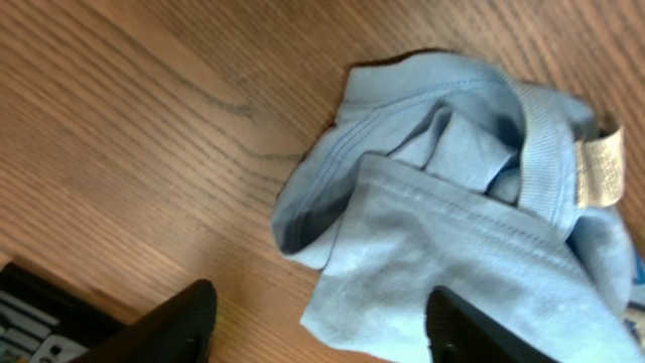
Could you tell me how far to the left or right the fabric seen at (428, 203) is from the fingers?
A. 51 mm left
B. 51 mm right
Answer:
B. 51 mm right
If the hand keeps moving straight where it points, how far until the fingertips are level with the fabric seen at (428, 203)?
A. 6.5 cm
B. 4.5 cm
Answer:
A. 6.5 cm
